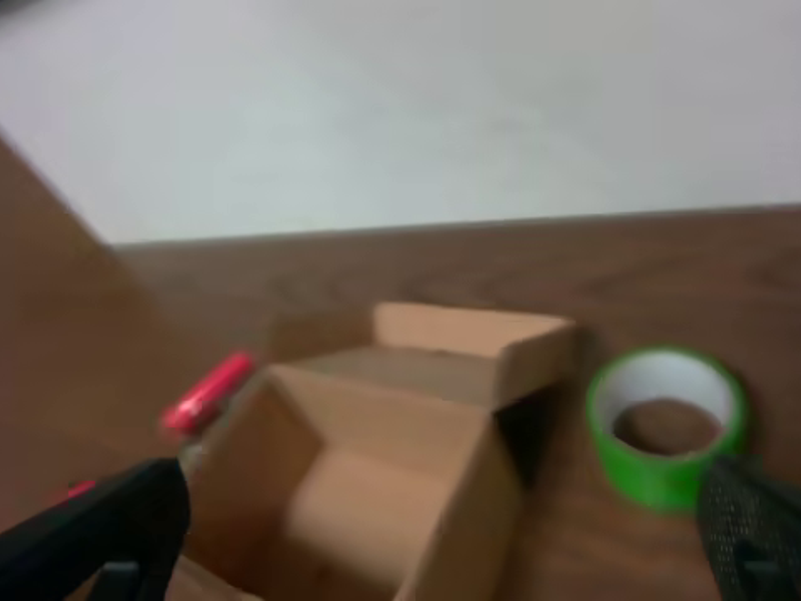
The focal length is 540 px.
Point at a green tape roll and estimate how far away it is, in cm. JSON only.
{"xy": [663, 373], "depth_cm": 36.4}
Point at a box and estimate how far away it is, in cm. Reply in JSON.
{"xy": [359, 493], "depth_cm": 41.9}
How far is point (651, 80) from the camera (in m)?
0.447
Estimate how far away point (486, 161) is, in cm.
56.6
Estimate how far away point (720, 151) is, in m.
0.466
